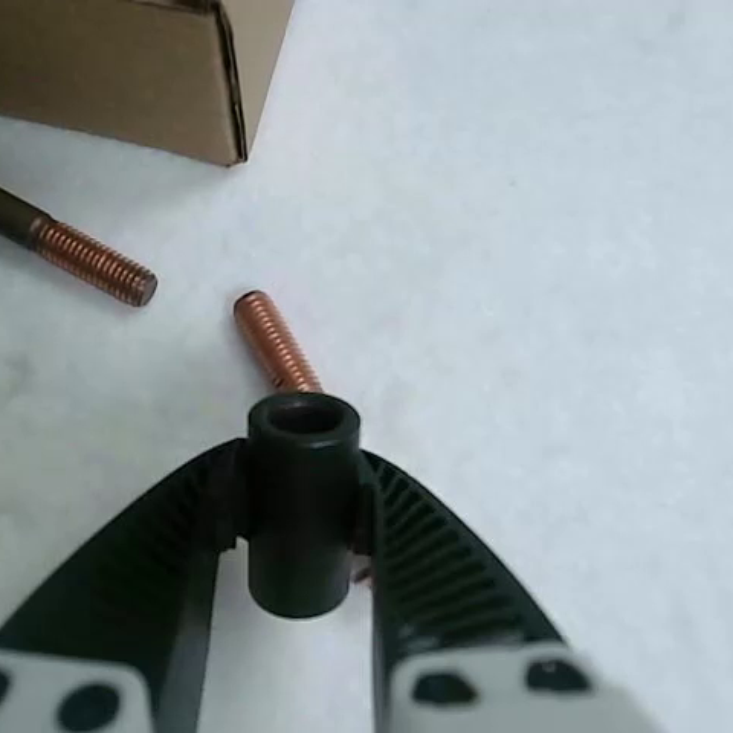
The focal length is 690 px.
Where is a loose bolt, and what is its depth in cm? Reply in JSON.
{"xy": [277, 339], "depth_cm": 15.5}
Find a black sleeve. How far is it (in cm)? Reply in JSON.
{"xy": [304, 559], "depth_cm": 12.4}
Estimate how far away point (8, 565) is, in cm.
15.0
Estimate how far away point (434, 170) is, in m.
0.175
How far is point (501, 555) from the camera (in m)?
0.152
